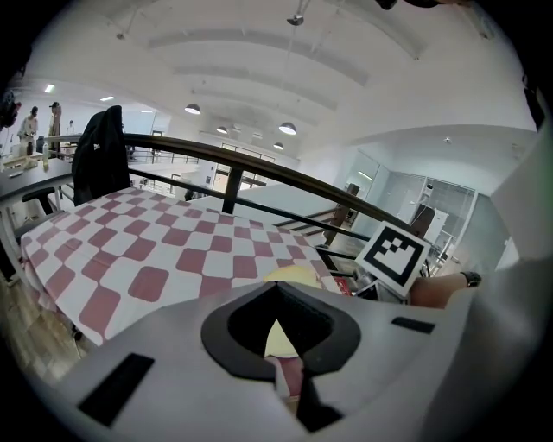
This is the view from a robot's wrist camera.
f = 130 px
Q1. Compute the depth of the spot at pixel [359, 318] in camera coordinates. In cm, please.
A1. Roughly 5cm from the viewpoint.

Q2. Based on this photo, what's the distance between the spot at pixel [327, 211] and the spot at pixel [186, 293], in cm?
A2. Somewhere around 235cm.

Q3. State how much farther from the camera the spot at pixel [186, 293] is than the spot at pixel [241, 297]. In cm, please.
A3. The spot at pixel [186, 293] is 13cm farther back.

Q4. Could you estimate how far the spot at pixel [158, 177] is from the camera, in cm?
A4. Depth: 58cm.

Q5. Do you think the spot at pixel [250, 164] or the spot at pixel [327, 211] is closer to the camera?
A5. That would be the spot at pixel [250, 164].

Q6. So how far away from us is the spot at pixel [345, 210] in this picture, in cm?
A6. Maybe 220cm.

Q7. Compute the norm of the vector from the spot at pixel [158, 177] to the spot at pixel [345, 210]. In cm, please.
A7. The distance is about 251cm.

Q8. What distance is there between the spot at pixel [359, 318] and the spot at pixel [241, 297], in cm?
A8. I'd say 7cm.

